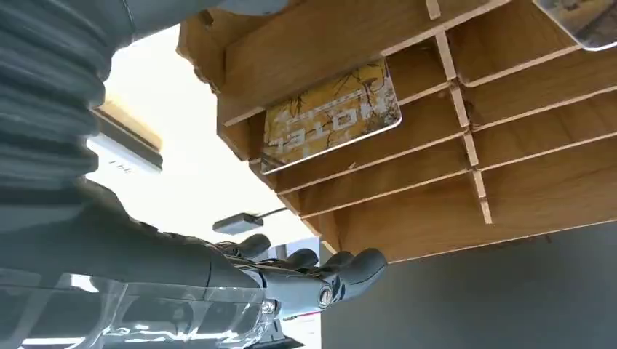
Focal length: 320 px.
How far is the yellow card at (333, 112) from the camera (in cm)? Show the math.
True span ≈ 5.4 cm
Edge pixels: (262, 139), (394, 90)
Span in pixels = sqrt((394 - 262)^2 + (139 - 90)^2) = 141 px
Depth = focal length * true span / span in pixels = 320 * 5.4 / 141 = 12.3 cm
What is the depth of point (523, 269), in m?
0.252
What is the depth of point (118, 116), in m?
0.260
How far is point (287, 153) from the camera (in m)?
0.117
